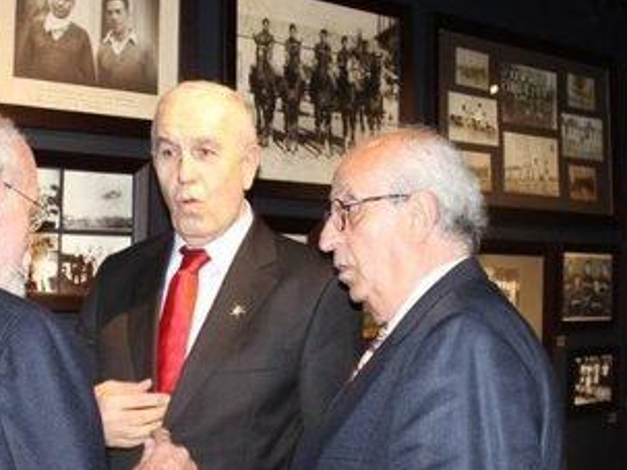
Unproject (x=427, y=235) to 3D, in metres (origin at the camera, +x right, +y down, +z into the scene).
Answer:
(0.21, 0.00, 1.74)

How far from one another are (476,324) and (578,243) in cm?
266

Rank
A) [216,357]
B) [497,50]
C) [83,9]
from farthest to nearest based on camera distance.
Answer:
[497,50] → [83,9] → [216,357]

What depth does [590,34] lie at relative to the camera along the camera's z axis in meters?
4.13

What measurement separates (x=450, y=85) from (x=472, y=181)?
179 cm

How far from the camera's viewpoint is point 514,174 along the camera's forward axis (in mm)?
3766

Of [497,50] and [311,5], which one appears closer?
[311,5]

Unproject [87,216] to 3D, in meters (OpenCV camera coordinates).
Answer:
(-0.61, -0.05, 2.56)

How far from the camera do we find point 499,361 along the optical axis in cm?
149

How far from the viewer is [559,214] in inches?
155

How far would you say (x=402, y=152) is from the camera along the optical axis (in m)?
1.78

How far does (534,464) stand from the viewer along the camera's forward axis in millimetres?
1508

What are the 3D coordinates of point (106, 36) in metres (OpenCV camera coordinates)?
(-0.56, -0.54, 2.58)

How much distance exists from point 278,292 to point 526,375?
72cm

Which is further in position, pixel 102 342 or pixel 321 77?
pixel 321 77

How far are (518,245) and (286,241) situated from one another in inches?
68.7

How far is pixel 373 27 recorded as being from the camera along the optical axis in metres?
3.28

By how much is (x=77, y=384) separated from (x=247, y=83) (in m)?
1.79

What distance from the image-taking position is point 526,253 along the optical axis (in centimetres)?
380

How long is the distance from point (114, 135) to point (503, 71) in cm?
176

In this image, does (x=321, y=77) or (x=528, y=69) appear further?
(x=528, y=69)

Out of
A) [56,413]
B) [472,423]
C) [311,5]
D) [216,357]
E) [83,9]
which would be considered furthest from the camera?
[311,5]

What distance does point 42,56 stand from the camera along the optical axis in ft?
8.07
